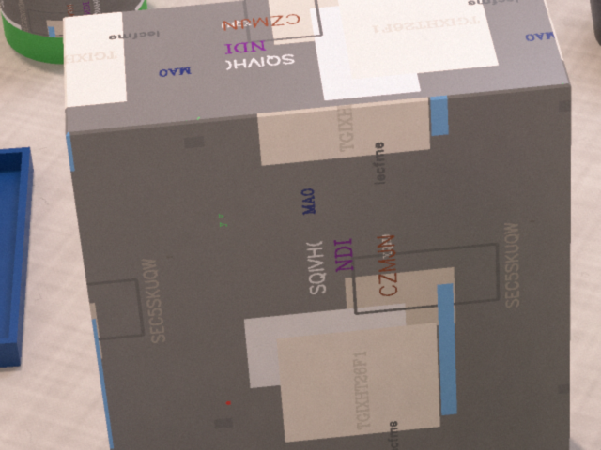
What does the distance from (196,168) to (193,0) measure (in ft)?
1.389

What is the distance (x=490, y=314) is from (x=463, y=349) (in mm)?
17

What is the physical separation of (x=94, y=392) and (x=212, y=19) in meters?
0.212

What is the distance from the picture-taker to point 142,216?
82.8 cm

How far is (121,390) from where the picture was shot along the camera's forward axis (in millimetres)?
871

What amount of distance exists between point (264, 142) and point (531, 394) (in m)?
0.144

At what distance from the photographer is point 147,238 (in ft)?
2.734

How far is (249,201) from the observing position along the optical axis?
0.828m

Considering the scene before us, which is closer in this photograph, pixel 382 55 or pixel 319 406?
pixel 382 55

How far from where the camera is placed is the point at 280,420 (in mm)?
885

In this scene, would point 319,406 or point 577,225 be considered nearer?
point 319,406

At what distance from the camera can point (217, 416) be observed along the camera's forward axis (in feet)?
2.894

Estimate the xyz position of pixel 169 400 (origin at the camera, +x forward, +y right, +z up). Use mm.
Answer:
(876, -44, -60)

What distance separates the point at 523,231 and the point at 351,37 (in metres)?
0.085

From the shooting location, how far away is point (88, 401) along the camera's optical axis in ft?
3.300

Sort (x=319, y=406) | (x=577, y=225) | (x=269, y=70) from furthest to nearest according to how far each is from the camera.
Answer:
1. (x=577, y=225)
2. (x=319, y=406)
3. (x=269, y=70)

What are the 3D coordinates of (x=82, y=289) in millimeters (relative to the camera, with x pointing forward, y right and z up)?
(1062, -90, -26)

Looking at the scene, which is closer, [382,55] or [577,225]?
[382,55]

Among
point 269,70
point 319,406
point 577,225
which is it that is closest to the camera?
point 269,70

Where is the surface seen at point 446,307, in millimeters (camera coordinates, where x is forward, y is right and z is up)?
(861, 49, -27)

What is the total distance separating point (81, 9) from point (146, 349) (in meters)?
0.349

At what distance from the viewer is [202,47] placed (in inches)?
33.08

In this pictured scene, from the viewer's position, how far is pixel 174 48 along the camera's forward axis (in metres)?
0.841
